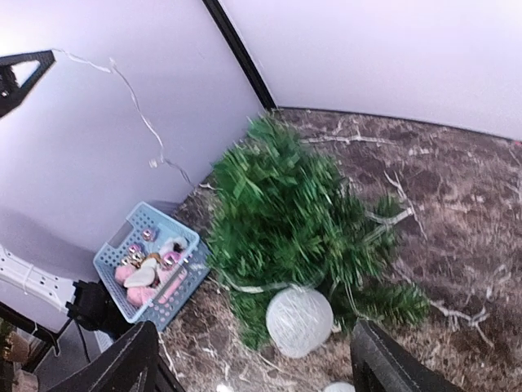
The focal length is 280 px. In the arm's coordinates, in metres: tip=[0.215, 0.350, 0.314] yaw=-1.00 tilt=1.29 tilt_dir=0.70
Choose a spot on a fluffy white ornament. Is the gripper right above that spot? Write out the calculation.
Fluffy white ornament: pixel (299, 314)
Spot straight below the gripper: below the picture
Gap right in the picture ≈ -0.004 m
Gap up in the picture ≈ 0.042 m
Picture right, in the arm's axes = (cos(yaw), sin(yaw)) = (cos(-1.00), sin(-1.00)) = (0.540, -0.841)
Picture up, in the arm's axes = (-sin(yaw), cos(yaw)) = (0.841, 0.540)
Move = gap right × picture right + gap up × picture up = -0.004 × (0.540, -0.841) + 0.042 × (0.841, 0.540) = (0.033, 0.026) m
Goal = tip + move = (0.215, 0.350) + (0.033, 0.026) = (0.248, 0.376) m
Distance to move = √(0.033² + 0.026²) = 0.042 m
Lined up (within 0.02 m)? 0.042 ≥ 0.02, so no
